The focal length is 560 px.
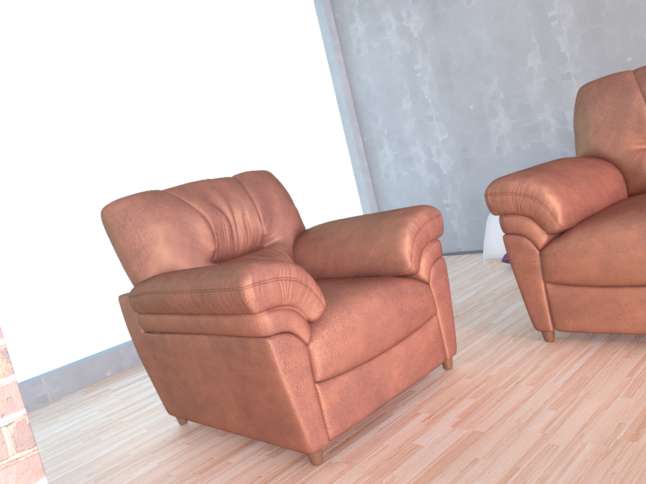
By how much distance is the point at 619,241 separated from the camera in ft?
5.97

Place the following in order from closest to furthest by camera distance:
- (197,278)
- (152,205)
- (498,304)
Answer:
1. (197,278)
2. (152,205)
3. (498,304)

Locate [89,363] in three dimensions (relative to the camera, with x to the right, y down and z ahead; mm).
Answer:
(-1309, 680, 3133)

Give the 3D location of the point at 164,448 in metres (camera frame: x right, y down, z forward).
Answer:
(-0.57, 0.74, 2.01)

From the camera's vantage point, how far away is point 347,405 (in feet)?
5.52

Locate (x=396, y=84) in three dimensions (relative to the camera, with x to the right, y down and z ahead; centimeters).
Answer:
(58, -124, 441)

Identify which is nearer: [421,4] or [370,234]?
[370,234]

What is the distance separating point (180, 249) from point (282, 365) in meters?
0.74

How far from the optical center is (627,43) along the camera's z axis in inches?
127

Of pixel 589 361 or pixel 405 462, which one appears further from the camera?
pixel 589 361

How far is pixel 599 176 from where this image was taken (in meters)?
2.26

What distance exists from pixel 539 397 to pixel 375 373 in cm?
50

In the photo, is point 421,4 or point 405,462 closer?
point 405,462

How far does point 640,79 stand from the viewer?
7.81 ft

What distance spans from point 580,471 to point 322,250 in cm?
123

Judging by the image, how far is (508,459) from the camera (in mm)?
1417

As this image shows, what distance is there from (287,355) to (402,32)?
3.40 m

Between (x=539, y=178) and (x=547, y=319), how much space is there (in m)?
0.53

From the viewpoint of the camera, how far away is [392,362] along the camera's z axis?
1841mm

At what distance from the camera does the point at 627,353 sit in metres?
1.87

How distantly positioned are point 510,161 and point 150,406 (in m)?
2.82

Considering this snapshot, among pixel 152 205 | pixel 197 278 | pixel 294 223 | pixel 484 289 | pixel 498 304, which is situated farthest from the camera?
pixel 484 289

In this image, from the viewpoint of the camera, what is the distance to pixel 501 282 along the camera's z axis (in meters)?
3.21
